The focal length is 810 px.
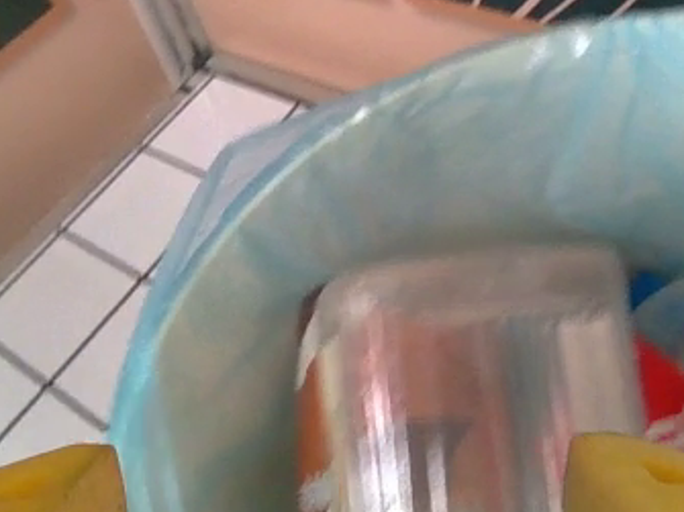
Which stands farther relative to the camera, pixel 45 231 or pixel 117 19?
pixel 117 19

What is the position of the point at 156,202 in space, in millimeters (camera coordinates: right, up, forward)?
(-150, 43, 648)

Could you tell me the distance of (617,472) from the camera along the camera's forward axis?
3.18 inches

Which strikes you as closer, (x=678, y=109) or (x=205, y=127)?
(x=678, y=109)

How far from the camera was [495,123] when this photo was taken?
0.237 m

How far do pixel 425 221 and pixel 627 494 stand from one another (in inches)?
7.02

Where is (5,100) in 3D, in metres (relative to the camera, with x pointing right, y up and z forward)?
(-0.282, 0.130, 0.658)

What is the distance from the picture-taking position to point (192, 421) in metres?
0.197

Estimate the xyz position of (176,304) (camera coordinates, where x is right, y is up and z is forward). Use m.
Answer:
(-0.041, -0.012, 0.199)

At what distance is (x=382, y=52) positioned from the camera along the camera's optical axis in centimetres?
63.1

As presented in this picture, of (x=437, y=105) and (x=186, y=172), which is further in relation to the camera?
(x=186, y=172)

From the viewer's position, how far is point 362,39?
2.071ft

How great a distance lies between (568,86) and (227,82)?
526mm

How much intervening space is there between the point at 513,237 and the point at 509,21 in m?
0.300

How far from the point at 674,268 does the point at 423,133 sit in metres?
0.117

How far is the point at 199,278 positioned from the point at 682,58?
15.0 centimetres

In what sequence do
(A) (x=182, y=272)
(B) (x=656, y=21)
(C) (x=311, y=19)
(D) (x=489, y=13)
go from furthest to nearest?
(C) (x=311, y=19) → (D) (x=489, y=13) → (B) (x=656, y=21) → (A) (x=182, y=272)

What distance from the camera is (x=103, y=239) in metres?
0.638

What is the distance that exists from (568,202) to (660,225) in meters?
0.040

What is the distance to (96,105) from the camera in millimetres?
735

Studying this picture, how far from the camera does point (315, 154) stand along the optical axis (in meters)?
0.224

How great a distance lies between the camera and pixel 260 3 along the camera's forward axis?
0.678 meters

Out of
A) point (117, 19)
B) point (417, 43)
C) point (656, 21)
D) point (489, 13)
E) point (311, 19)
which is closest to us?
point (656, 21)
